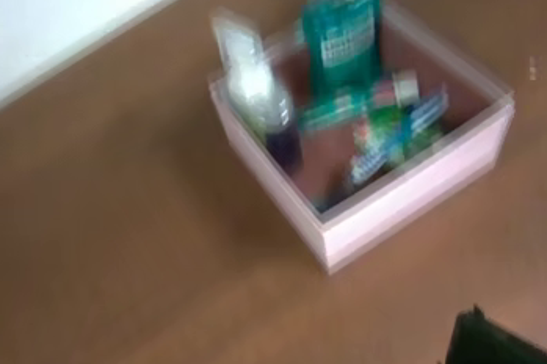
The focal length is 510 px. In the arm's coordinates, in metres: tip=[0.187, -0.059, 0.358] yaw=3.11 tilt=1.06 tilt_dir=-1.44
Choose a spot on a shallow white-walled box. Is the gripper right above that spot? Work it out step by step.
Shallow white-walled box: at (340, 231)
Where the gripper would land: below the image
Gap right in the image: about 0.032 m
Gap up in the image: about 0.155 m
Image right, in the arm's axes = (cos(yaw), sin(yaw)) = (cos(3.11), sin(3.11)) = (-1.000, 0.032)
Image up, in the arm's axes = (-sin(yaw), cos(yaw)) = (-0.032, -1.000)
Move = gap right * image right + gap up * image up = 0.032 * (-1.000, 0.032) + 0.155 * (-0.032, -1.000) = (-0.037, -0.154) m
Goal = tip + move = (0.187, -0.059) + (-0.037, -0.154) = (0.150, -0.213) m
Distance to move = sqrt((-0.037)^2 + (-0.154)^2) = 0.158 m
Lined up (within 0.02 m)? 0.158 >= 0.02, so no
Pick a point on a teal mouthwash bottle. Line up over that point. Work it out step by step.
Teal mouthwash bottle: at (340, 18)
Where the gripper would land: below the image
Gap right in the image: about 0.059 m
Gap up in the image: about 0.343 m
Image right, in the arm's axes = (cos(yaw), sin(yaw)) = (cos(3.11), sin(3.11)) = (-1.000, 0.032)
Image up, in the arm's axes = (-sin(yaw), cos(yaw)) = (-0.032, -1.000)
Move = gap right * image right + gap up * image up = 0.059 * (-1.000, 0.032) + 0.343 * (-0.032, -1.000) = (-0.070, -0.341) m
Goal = tip + move = (0.187, -0.059) + (-0.070, -0.341) = (0.117, -0.400) m
Distance to move = sqrt((-0.070)^2 + (-0.341)^2) = 0.348 m
Already lined up (within 0.02 m)? 0.348 >= 0.02, so no
